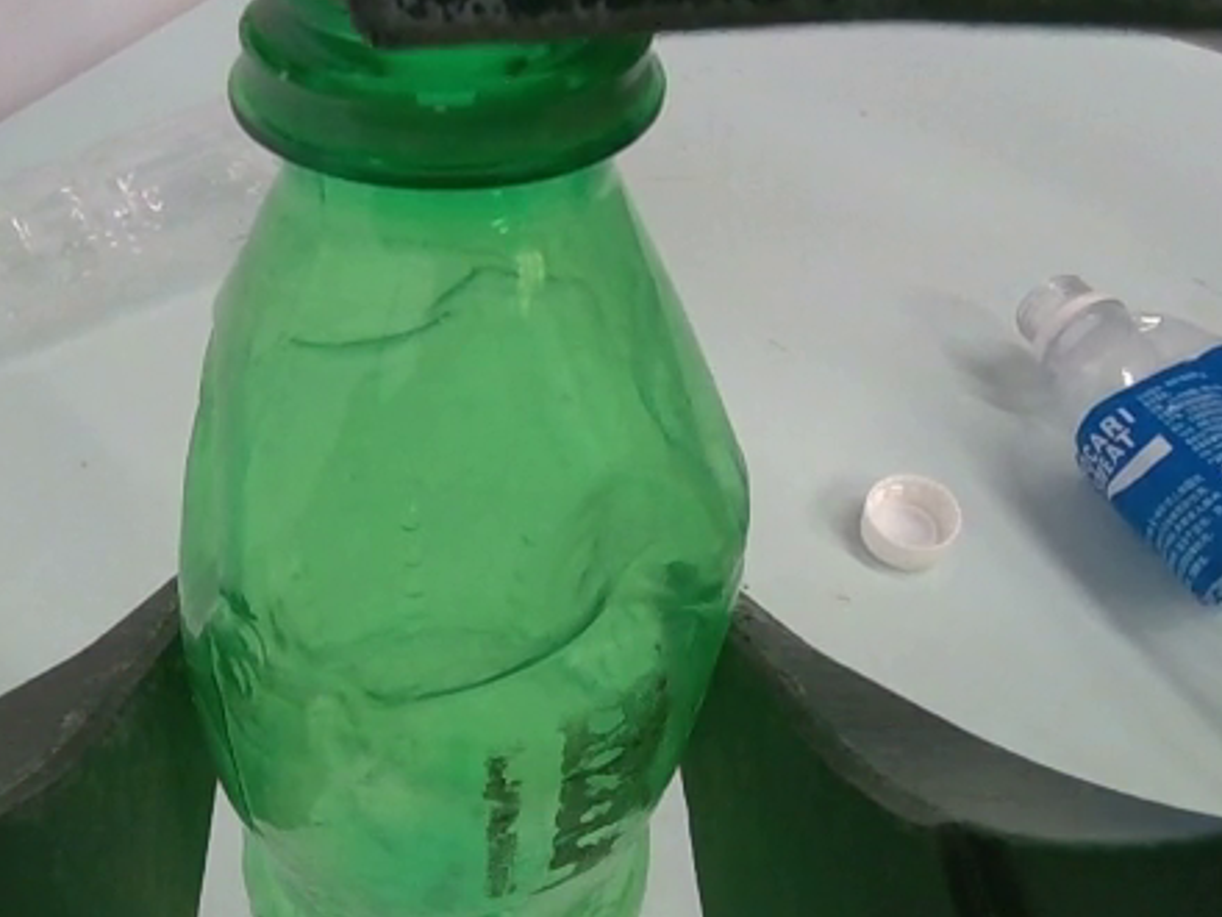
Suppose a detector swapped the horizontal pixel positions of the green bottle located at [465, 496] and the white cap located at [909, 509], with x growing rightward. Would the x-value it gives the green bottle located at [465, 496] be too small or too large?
too large
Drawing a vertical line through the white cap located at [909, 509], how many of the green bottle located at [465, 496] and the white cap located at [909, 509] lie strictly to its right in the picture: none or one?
none
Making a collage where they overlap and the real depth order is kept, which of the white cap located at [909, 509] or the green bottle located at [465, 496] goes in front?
the green bottle
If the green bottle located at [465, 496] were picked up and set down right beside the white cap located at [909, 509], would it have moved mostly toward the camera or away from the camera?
away from the camera
